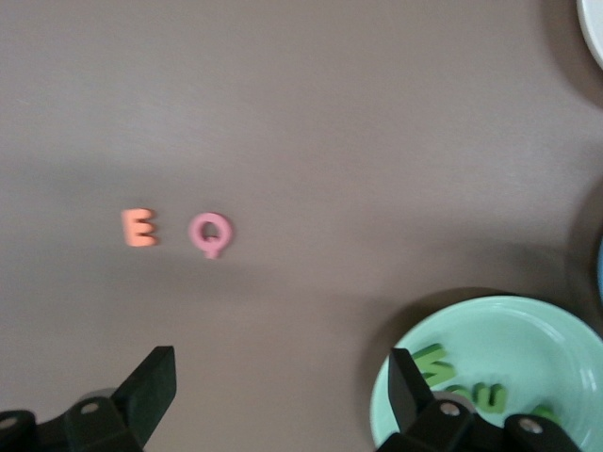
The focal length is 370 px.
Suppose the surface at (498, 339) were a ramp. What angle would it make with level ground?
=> 2 deg
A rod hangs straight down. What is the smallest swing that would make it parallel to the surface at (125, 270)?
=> 90 deg
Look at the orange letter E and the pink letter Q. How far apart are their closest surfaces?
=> 1.1 inches
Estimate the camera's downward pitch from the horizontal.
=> 81 deg
